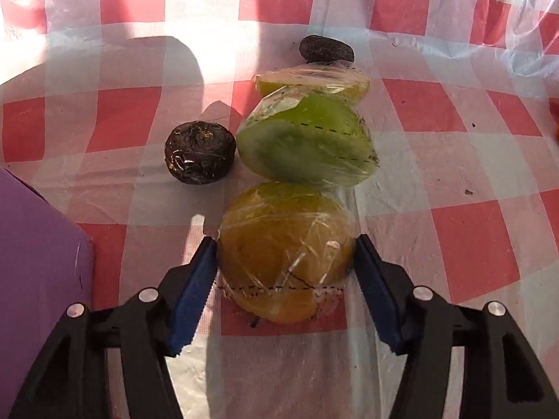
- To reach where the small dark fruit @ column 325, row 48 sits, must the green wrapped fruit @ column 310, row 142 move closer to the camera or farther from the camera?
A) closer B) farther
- B
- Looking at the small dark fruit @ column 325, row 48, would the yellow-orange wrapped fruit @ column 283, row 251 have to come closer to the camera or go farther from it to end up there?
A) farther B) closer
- A
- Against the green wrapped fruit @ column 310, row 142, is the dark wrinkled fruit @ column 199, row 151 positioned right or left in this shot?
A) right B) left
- B
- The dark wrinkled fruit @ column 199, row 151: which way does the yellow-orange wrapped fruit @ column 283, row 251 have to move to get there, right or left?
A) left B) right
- A
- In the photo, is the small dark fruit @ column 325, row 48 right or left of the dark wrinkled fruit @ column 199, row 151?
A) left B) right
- B
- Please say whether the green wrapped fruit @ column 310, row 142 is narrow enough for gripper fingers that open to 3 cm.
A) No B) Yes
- A
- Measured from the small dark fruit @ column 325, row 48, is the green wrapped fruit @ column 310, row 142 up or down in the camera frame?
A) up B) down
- B
